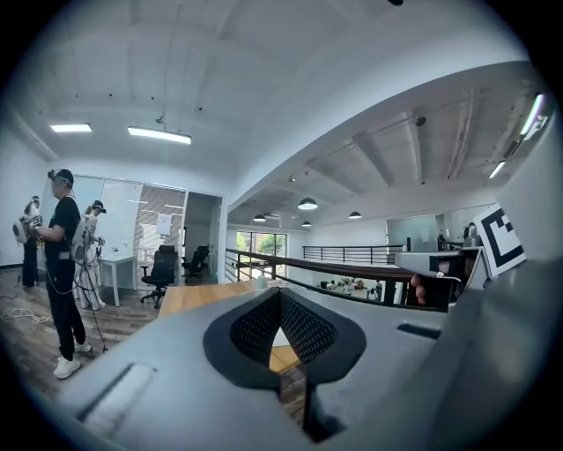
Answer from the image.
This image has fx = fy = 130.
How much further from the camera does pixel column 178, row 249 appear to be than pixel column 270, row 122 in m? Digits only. 0.42
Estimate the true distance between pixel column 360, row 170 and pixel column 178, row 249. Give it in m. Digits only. 5.80
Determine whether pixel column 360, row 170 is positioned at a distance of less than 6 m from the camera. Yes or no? yes
